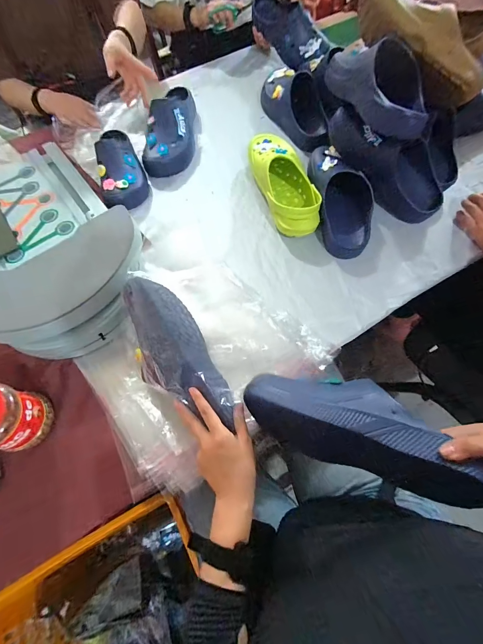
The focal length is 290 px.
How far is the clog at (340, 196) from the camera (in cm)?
61.5
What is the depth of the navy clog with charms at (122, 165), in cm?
69.3
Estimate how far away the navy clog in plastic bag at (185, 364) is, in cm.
47.6
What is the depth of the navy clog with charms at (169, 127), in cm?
72.0
